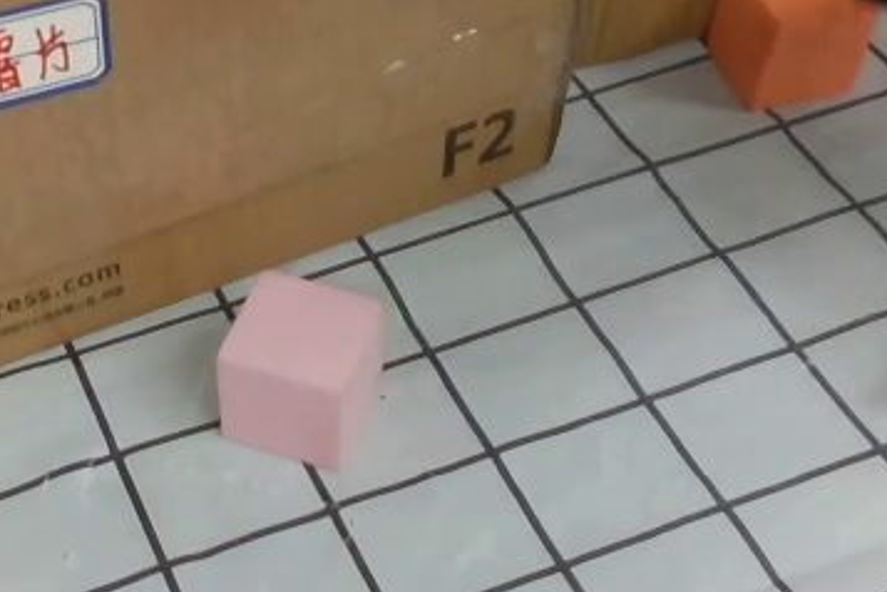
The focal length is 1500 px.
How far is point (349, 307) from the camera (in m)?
0.41
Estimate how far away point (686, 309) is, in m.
0.45
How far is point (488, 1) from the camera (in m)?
0.41
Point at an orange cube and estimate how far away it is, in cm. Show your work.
Location: (786, 28)
Edges: (711, 25), (866, 61)
Span in pixels = √((866 − 711)² + (61 − 25)²) = 159 px
True span ≈ 5.1 cm
Depth = focal length × true span / span in pixels = 1500 × 5.1 / 159 = 48.1 cm
